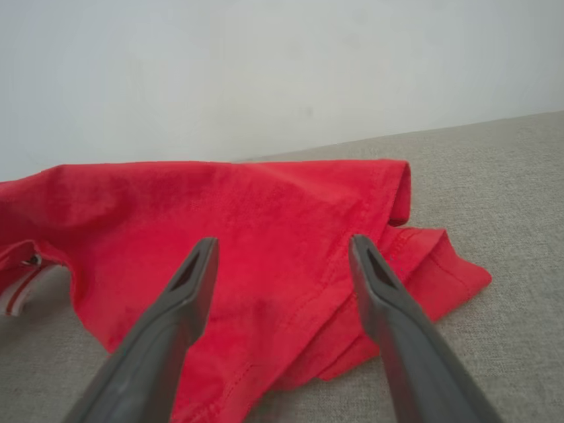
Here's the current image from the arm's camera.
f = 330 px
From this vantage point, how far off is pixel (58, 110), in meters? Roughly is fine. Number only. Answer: 0.59
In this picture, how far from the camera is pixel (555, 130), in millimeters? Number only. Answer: 296
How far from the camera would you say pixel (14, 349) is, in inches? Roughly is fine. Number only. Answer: 9
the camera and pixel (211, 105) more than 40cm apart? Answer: Yes
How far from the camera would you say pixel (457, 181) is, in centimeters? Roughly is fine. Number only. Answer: 25
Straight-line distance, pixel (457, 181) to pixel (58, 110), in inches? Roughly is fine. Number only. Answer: 26
